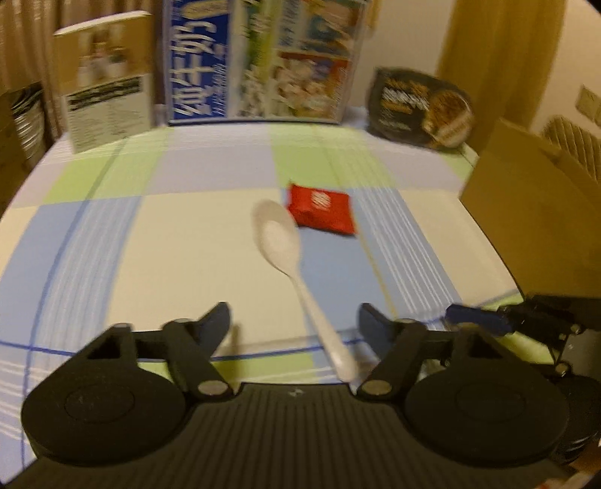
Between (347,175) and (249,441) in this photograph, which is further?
(347,175)

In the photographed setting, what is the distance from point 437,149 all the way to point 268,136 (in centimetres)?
28.8

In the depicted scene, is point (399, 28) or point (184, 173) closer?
point (184, 173)

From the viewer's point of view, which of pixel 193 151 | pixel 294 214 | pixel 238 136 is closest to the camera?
pixel 294 214

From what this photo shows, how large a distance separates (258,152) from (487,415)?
33.8 cm

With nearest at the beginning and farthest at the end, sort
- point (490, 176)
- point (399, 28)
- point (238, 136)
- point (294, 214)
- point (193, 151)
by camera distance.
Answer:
point (294, 214), point (490, 176), point (193, 151), point (238, 136), point (399, 28)

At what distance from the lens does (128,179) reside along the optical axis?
0.268m

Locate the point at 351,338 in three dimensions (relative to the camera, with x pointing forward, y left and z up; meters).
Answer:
(0.186, -0.039, -0.069)

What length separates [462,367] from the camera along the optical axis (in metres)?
0.060

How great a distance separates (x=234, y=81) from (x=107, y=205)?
23.2cm

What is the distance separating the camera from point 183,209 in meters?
0.249

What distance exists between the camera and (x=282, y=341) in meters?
0.179

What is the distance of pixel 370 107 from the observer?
38.8 centimetres

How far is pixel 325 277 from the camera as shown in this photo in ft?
0.722

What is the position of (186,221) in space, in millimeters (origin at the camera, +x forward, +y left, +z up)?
(239, 99, 16)

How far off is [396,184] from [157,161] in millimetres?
293

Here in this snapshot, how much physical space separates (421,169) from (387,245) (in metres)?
0.184

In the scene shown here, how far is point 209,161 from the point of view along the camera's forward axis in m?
0.308

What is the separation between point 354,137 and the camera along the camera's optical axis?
15.89 inches

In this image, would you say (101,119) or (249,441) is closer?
(249,441)

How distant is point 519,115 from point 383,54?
1.552 ft

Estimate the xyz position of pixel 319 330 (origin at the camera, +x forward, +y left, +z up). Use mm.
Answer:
(188, -16, -63)

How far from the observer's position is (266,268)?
218 millimetres
